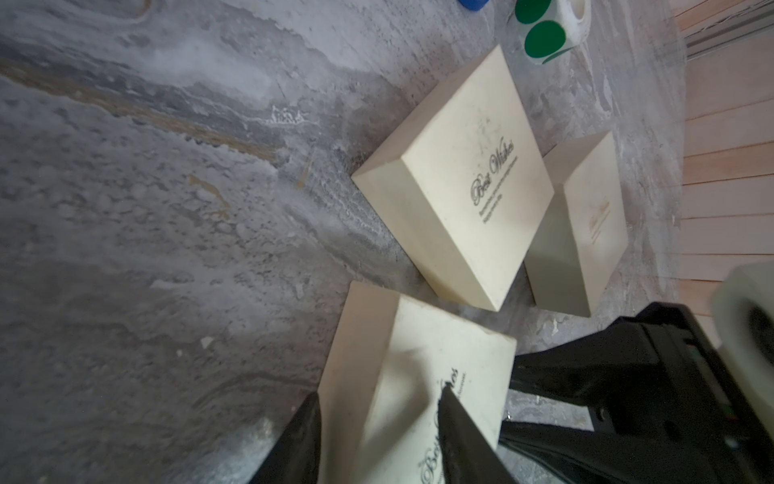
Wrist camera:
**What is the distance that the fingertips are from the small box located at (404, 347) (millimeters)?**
23 millimeters

